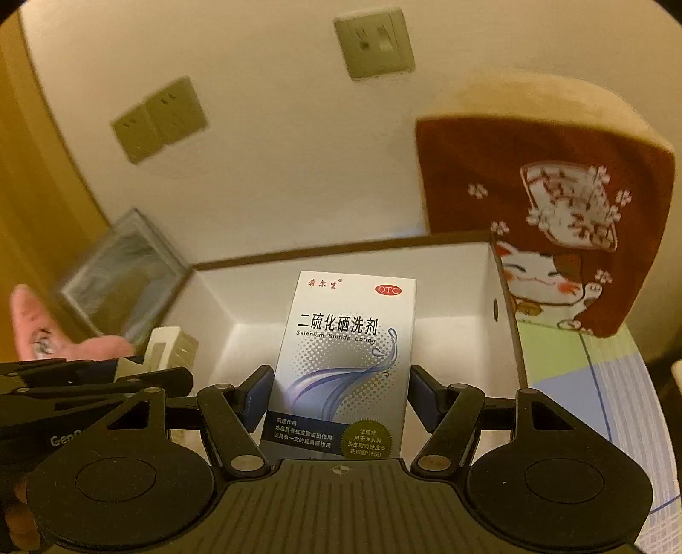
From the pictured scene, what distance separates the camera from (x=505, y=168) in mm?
215

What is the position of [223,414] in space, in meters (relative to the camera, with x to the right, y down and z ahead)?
(-0.031, 0.032, 0.078)

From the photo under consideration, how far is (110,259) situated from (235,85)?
34.7 centimetres

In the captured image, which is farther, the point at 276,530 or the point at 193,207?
the point at 193,207

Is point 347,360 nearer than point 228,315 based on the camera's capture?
Yes

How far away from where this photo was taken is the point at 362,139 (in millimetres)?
397

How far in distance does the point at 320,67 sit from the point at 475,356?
0.388 meters

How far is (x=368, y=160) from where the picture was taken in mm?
417

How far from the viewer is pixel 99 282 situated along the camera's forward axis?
425 mm

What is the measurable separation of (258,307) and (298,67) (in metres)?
0.317

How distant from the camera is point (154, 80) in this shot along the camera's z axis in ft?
1.087

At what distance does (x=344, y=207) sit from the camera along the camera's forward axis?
0.474 meters

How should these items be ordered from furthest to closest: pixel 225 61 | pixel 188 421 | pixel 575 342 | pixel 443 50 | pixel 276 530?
pixel 225 61
pixel 443 50
pixel 575 342
pixel 188 421
pixel 276 530

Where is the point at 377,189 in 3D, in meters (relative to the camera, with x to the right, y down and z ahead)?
(0.055, -0.154, 0.448)

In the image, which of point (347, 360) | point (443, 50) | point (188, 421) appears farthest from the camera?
point (443, 50)

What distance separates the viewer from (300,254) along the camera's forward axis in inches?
12.59

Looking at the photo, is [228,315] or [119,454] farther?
[228,315]

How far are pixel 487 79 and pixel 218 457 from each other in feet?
1.269

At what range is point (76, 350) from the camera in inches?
12.78

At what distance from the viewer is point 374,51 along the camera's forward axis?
30.7cm

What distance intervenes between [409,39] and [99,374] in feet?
1.498

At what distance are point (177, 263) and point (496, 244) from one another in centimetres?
51.4

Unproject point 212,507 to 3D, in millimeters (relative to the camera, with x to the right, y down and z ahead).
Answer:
(-22, 37, 44)
